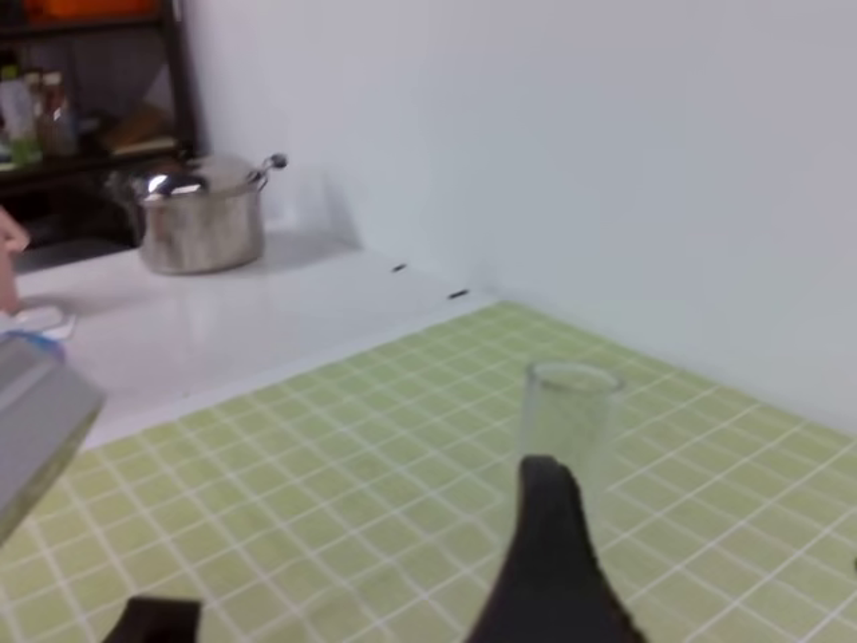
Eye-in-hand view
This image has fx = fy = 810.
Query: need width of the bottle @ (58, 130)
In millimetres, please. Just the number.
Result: 59
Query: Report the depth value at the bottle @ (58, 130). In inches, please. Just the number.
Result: 64.1
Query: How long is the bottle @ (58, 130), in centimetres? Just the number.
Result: 15.9
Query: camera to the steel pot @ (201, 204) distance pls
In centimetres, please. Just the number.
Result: 113.9
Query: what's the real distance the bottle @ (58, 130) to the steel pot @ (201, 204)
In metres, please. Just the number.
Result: 0.678
